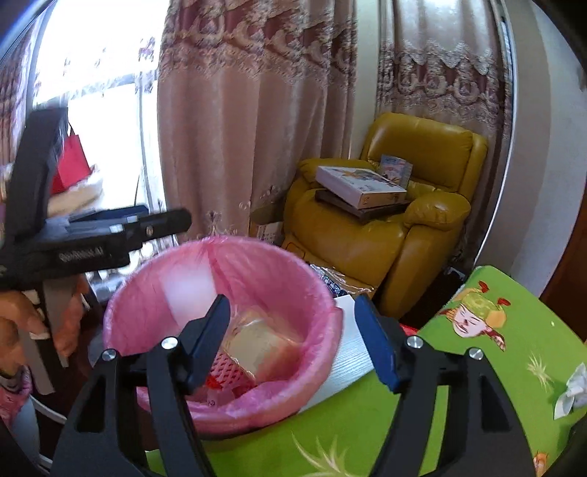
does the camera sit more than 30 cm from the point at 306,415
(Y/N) N.
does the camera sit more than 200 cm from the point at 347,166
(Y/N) N.
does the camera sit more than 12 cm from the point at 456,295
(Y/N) Y.
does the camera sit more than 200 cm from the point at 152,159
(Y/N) N.
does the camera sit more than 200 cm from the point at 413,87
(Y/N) N.
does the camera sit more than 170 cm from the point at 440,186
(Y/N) N.
